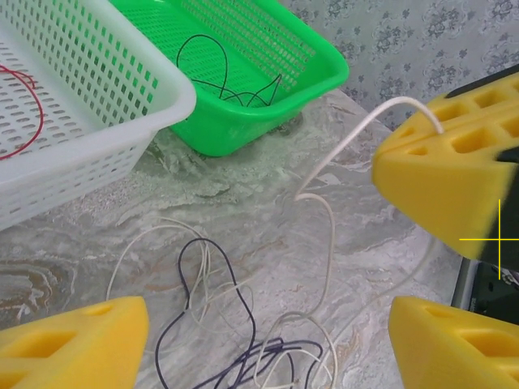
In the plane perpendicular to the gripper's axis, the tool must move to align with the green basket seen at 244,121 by 2.0 centimeters left and 1.0 centimeters up.
